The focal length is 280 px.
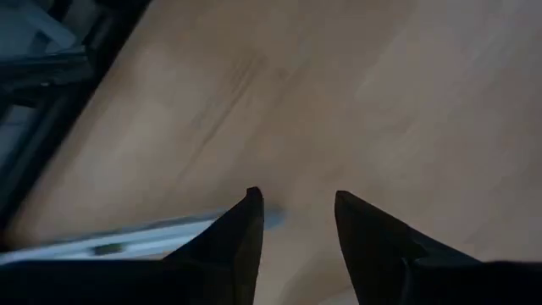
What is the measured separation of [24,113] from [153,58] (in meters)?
0.10

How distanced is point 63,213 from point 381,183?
251 millimetres

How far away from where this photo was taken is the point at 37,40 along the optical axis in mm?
188

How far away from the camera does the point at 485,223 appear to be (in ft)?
0.59

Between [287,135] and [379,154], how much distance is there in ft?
0.21

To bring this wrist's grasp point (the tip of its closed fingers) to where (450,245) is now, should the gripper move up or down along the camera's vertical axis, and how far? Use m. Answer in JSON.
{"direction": "down", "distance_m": 0.042}

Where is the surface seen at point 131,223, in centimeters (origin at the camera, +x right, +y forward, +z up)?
(-11.2, 21.5, -5.4)

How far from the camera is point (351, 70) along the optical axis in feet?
0.63

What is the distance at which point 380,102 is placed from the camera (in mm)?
188

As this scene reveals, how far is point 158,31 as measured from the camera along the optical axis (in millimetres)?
212

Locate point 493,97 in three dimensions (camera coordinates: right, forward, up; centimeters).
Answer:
(14.5, 17.8, 3.7)

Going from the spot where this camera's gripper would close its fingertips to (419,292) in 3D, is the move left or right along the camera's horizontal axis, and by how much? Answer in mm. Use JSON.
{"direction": "right", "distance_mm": 19}

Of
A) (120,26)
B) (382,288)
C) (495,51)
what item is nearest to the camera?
(382,288)

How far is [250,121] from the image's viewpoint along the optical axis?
20.1 cm

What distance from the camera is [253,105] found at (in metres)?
0.20

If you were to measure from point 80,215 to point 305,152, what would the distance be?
0.622ft

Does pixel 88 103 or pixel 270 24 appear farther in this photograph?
pixel 88 103

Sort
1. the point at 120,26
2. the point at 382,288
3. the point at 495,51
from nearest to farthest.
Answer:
1. the point at 382,288
2. the point at 495,51
3. the point at 120,26

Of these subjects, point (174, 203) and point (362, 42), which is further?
point (174, 203)

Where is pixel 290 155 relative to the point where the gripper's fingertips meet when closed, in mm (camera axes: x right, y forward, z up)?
(3, 88, 19)

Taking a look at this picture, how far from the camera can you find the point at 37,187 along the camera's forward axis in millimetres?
227

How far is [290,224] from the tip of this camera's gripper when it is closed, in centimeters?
9.3

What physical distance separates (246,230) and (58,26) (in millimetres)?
216

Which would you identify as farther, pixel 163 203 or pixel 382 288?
pixel 163 203

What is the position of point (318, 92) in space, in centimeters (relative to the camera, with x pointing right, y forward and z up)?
(3.2, 19.4, 4.4)

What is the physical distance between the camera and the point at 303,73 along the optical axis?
196 mm
